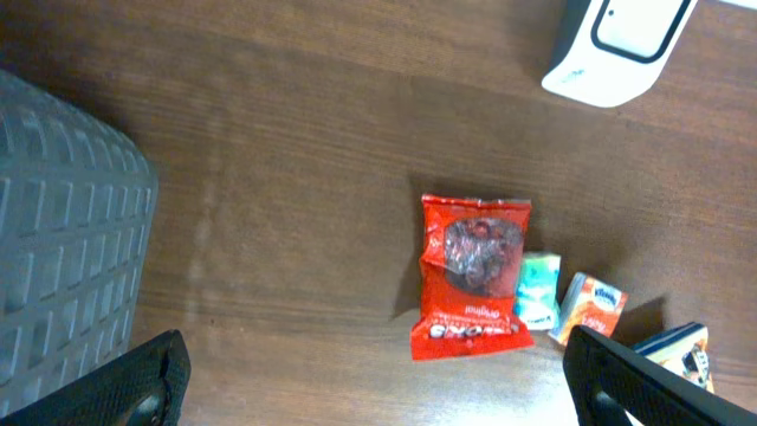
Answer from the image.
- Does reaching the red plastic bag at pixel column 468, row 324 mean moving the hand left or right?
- The red plastic bag at pixel column 468, row 324? right.
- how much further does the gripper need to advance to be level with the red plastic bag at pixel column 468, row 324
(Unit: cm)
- Around 21.1 centimeters to go.
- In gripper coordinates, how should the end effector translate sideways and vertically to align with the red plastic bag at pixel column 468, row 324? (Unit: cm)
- Go 8.4 centimeters right and 18.3 centimeters down.
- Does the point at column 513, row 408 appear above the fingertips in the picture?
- No.
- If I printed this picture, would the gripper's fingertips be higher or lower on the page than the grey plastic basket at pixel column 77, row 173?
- In the picture, the gripper's fingertips appear lower than the grey plastic basket at pixel column 77, row 173.
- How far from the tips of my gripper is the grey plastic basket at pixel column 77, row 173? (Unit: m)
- My estimate: 0.206 meters.
